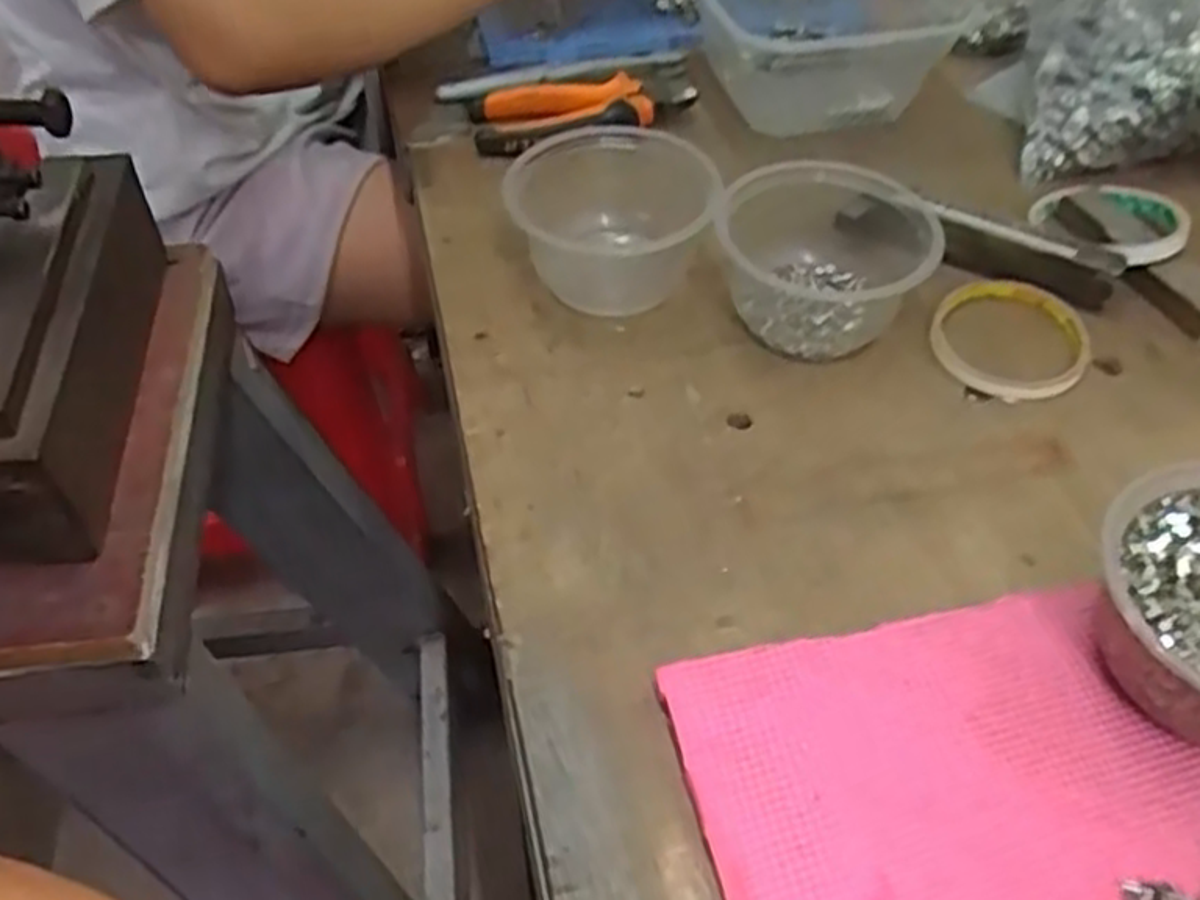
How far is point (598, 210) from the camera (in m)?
0.55
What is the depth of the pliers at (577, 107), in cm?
68.7
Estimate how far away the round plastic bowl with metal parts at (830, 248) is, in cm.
56.2
